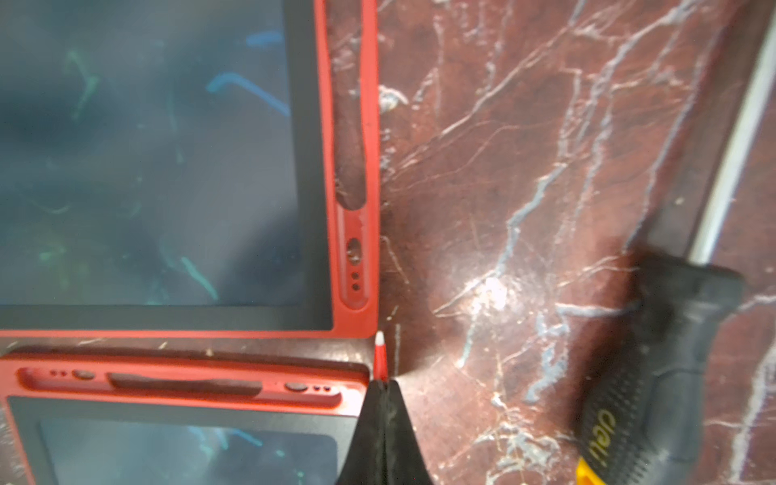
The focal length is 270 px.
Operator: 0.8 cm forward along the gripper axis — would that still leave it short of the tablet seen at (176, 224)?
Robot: Yes
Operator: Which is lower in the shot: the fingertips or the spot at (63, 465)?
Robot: The spot at (63, 465)
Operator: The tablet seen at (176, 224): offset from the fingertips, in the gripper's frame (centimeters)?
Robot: left by 6.8, up by 5.2 and forward by 1.8
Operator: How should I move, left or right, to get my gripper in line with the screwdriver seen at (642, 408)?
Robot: right
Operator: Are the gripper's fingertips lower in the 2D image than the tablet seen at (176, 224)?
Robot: Yes
